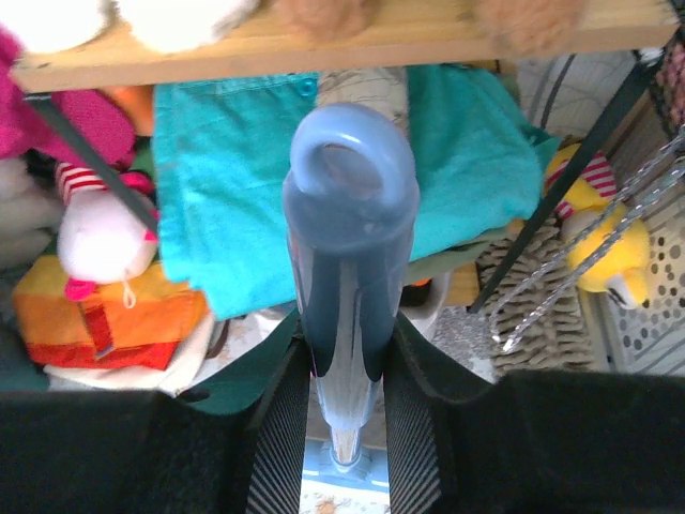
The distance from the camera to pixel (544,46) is 15.5 cm.
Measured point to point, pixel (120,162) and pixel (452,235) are 43.7 cm apart.
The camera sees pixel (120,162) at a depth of 51.1 cm.
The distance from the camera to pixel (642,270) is 44.1 cm.
